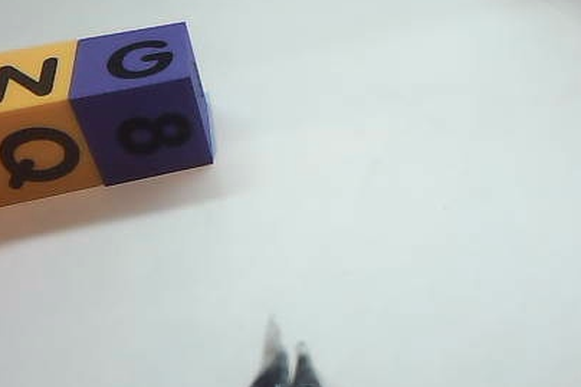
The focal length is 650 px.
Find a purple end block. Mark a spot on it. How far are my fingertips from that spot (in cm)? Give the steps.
Where the fingertips would meet: at (289, 370), depth: about 9.6 cm
Purple end block: at (138, 104), depth: about 28.4 cm
Forward = object depth - fingertip depth = 28.4 - 9.6 = 18.8 cm
Right of the fingertips: about -8.3 cm
Down from the fingertips: about -4.2 cm
Straight-line distance = sqrt(forward^2 + right^2 + down^2) = sqrt(18.8^2 + (-8.3)^2 + (-4.2)^2) = 21.0 cm
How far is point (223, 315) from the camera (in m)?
0.245
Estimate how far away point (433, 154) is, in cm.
30.7
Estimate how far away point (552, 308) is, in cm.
23.7
